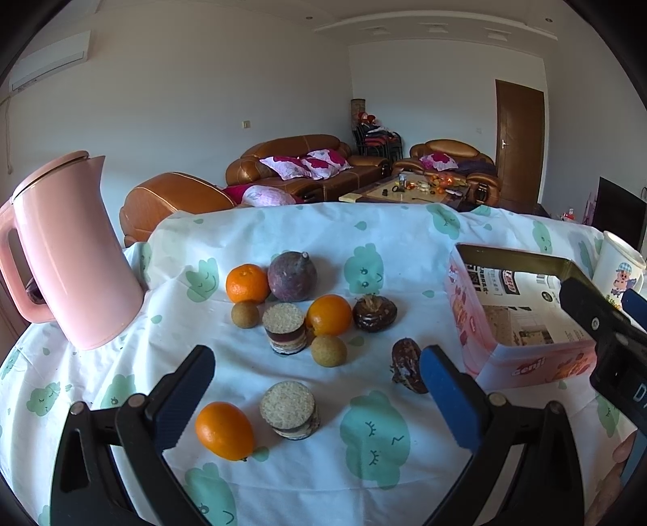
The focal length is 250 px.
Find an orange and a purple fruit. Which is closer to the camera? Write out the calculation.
Orange: at (223, 428), depth ~ 11.7 cm
Purple fruit: at (293, 272), depth ~ 23.2 cm
Compare the depths: 11.7 < 23.2
Closer to the camera: orange
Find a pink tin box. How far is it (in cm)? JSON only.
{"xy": [517, 336], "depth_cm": 17.5}
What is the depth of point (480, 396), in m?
0.062
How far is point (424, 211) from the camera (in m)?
0.281
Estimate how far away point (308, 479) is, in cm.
11.0
